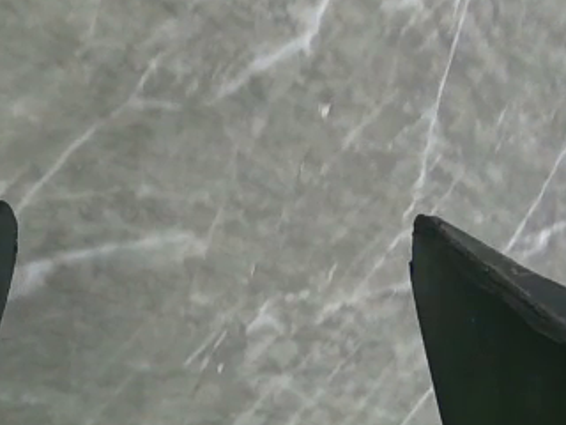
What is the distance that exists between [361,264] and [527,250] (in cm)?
16.2

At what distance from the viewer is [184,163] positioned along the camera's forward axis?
360 millimetres

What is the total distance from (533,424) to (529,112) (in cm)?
45.5

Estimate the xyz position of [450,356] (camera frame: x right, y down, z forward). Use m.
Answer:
(0.029, 0.025, 0.128)

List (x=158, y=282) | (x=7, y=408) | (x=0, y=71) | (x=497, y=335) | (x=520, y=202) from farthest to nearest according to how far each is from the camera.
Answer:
(x=520, y=202) > (x=158, y=282) > (x=7, y=408) > (x=0, y=71) > (x=497, y=335)

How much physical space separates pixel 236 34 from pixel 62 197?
0.125 metres

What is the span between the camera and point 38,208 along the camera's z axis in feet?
1.049

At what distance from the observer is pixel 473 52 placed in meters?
0.469

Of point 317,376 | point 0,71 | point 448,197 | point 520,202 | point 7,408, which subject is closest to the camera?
point 0,71

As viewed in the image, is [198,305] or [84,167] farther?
[198,305]

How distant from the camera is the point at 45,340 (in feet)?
1.091

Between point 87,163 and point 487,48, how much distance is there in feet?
0.955

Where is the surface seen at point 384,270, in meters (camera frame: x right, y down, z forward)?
(0.064, 0.036, 0.452)

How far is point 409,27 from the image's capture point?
434 mm

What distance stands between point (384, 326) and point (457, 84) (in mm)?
167

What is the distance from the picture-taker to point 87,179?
0.331 m

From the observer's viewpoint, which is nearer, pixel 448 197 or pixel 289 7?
pixel 289 7

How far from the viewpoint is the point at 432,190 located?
466 millimetres

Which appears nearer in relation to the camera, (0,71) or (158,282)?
(0,71)

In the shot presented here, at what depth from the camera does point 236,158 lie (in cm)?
37.7

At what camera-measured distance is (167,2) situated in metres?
0.339

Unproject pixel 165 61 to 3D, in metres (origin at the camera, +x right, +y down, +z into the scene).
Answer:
(-0.060, -0.077, 0.344)

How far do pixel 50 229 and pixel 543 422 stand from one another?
0.904 feet
